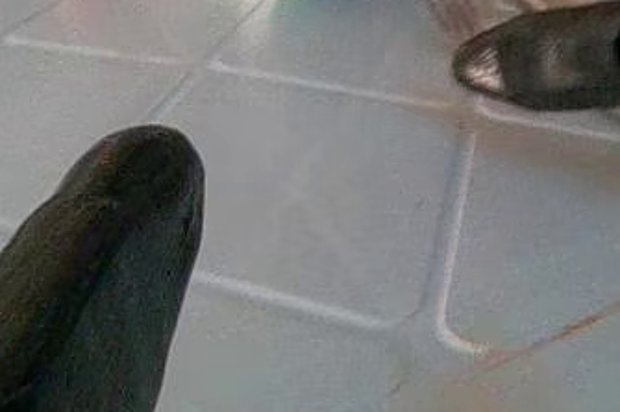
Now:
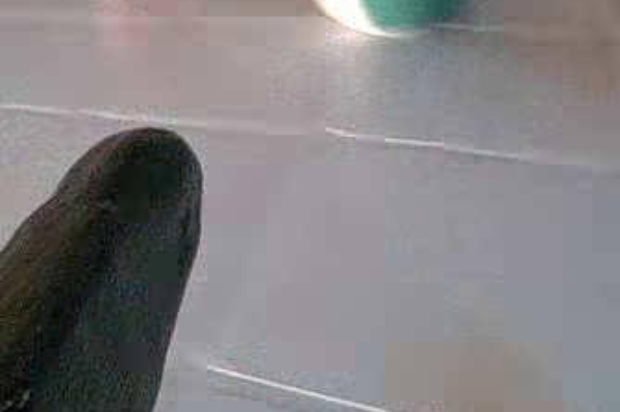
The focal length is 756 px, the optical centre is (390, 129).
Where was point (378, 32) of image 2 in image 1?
out of view
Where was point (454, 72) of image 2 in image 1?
[341, 25]
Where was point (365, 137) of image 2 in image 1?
[247, 72]
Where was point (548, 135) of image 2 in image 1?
[404, 80]
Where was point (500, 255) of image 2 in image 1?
[332, 168]
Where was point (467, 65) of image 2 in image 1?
[354, 20]
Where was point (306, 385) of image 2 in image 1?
hidden
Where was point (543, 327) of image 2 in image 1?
[349, 220]
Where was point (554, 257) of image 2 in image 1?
[376, 171]
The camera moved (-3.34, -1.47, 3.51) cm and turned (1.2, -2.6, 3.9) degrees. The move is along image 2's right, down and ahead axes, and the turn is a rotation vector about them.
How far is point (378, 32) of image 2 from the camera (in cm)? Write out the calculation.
In image 1: out of view, so can't triangulate
Depth ≈ 33.6 cm
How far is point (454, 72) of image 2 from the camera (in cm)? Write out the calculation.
In image 1: (341, 25)
Lens distortion: small
Corrected for the turn = (341, 25) rotated by (-1.2, 2.6, -3.9) degrees = (369, 44)
Disparity in x = 369 - 454 = -85 px
Pixels from centre = 369 - 390 = -21 px
Depth = (focal length · move right - pixels from centre · move ahead) / disparity = (756 · (-3.34) - (-21) · 3.51) / (-85) = (-2525.04 - (-73.71)) / (-85) = -2451.33 / (-85) = 28.8 cm
